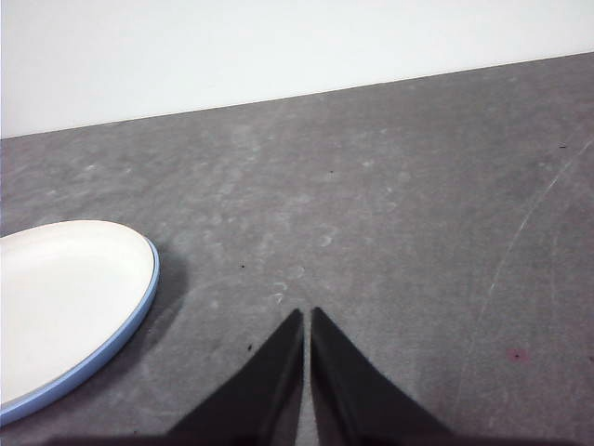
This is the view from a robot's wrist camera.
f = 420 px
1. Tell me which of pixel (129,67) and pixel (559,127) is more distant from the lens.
pixel (129,67)
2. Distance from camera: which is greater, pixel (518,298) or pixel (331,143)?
pixel (331,143)
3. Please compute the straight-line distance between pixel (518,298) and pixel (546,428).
8.8 centimeters
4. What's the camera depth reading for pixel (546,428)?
19.8 centimeters
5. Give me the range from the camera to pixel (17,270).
39.6 centimeters
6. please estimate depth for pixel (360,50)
66.3 centimeters
